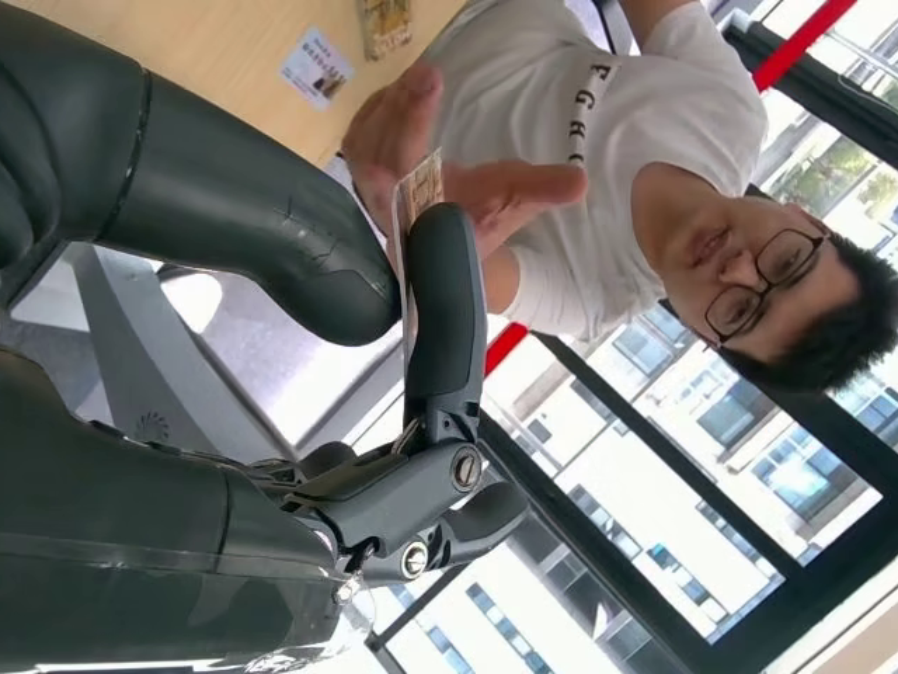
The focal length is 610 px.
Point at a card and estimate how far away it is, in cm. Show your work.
Position in the image: (317, 70)
Endpoints: (297, 90), (336, 50)
Size in pixels = sqrt((336 - 297)**2 + (90 - 50)**2) = 56 px
Real size ~ 5.4 cm
Distance = focal length * real size / size in pixels = 610 * 5.4 / 56 = 58.8 cm
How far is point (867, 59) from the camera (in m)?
3.396
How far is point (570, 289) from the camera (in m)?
0.835
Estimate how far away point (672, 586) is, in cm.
314.4
